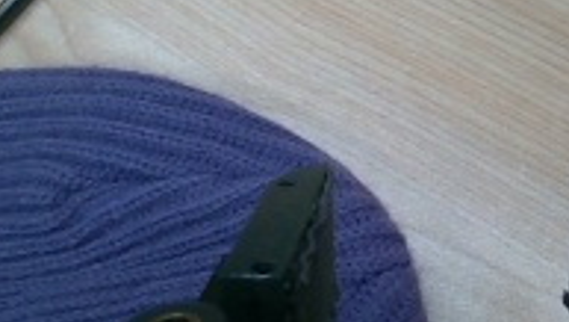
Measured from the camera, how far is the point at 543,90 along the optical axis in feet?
0.526

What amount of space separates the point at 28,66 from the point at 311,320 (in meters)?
0.146

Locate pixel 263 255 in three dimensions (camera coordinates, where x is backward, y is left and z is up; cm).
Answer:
(-7.7, 0.2, -1.1)

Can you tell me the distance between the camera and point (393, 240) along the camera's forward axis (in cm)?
14.7

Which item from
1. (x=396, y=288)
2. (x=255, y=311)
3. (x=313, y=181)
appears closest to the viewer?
(x=255, y=311)

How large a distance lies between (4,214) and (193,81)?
0.057 metres

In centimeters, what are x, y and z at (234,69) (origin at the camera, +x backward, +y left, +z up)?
(-18.3, 1.3, 2.5)

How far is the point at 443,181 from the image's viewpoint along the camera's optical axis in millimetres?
159

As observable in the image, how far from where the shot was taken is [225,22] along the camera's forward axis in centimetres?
18.9

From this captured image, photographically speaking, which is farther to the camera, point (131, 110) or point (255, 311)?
point (131, 110)

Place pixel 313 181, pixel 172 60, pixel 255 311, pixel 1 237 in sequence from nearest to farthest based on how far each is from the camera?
pixel 255 311 → pixel 313 181 → pixel 1 237 → pixel 172 60

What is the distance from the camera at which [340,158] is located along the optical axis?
6.59 inches

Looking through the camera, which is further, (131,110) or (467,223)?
(131,110)

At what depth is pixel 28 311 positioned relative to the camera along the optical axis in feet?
0.498

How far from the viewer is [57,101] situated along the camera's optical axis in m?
0.180

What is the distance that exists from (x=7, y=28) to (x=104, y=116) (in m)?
0.052

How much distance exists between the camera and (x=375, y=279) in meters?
0.135

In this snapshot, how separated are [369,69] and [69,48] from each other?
0.087 meters

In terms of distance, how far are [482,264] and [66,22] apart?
0.137 metres

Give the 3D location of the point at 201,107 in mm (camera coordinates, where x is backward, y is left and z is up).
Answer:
(-172, 20, 14)

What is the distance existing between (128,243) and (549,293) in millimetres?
101

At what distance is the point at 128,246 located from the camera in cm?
16.1

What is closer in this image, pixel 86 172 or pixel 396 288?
pixel 396 288
